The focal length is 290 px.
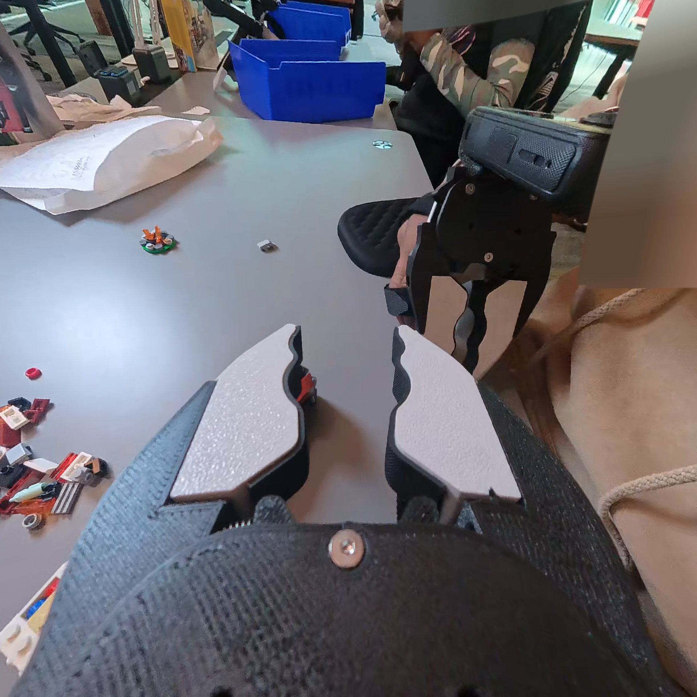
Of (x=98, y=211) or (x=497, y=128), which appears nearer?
(x=497, y=128)

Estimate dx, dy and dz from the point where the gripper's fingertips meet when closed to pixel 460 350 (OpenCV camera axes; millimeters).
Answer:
(96, 11, 107)

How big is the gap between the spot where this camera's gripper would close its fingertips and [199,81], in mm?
1022

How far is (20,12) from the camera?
112.68 inches

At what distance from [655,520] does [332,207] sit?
41.1cm

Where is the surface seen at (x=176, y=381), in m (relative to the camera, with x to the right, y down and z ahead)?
(-0.133, 0.026, 0.226)

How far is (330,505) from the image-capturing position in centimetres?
18.4

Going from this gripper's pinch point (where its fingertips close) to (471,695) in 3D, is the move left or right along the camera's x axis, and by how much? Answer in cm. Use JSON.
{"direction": "right", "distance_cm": 1.6}

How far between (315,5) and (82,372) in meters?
1.632

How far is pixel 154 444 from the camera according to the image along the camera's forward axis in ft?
0.236

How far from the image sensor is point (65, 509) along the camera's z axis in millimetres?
169

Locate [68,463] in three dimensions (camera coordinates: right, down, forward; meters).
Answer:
(-0.176, 0.072, 0.184)

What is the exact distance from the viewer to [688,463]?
147 millimetres

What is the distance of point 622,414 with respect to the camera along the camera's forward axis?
174 mm

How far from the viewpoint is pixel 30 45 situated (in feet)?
9.622

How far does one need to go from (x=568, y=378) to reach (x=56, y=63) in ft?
12.833

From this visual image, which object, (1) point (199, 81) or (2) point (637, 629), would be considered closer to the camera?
(2) point (637, 629)

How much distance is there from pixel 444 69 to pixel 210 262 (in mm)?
873

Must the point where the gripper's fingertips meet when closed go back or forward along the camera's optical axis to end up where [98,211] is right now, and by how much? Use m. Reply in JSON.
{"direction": "forward", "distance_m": 0.202}

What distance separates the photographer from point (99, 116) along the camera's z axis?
0.494 metres

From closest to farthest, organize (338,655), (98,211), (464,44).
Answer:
(338,655) → (98,211) → (464,44)

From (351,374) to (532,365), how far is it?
6.35 inches

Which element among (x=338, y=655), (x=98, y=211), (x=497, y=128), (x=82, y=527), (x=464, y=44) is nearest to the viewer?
(x=338, y=655)

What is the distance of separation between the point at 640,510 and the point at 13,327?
1.502 ft

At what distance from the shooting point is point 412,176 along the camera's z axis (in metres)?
0.465

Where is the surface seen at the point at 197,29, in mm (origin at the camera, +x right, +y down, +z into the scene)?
(-422, -889, 816)

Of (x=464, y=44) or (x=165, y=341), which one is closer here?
(x=165, y=341)
